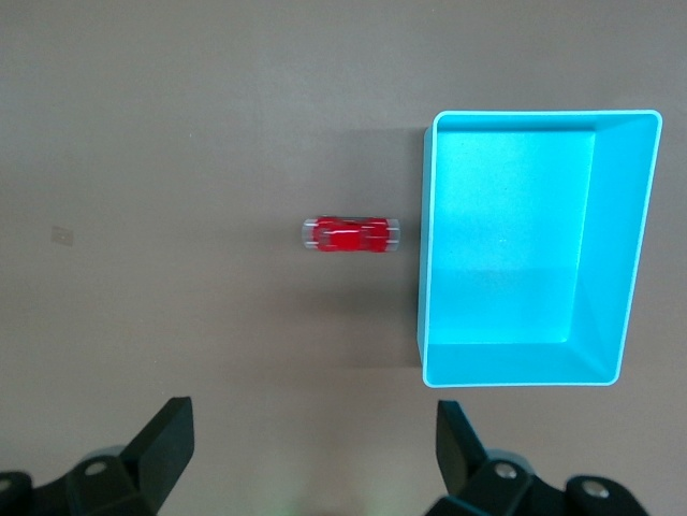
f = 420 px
### Camera-wise, the spot at pixel (94, 172) or the spot at pixel (565, 476), which is closer? Tell me briefly.
That's the spot at pixel (94, 172).

### Taking depth into account, what's the distance between the spot at pixel (305, 426) and the spot at pixel (125, 434)? Give it in mm. Tell me briefly.
Somewhere around 281 millimetres.

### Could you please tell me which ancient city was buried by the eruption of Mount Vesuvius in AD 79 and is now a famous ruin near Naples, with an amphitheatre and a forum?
The Roman city of Pompeii

### Distance, the spot at pixel (350, 233) to the spot at pixel (266, 373)? Give it in mm. Tell me briefly.
About 249 millimetres, straight-line.

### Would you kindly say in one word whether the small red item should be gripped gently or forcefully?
Gently

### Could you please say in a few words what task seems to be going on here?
Probably putting an item in a bin

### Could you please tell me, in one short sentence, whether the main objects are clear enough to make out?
Yes, the main objects are clear enough to make out, with soft shadows around them.

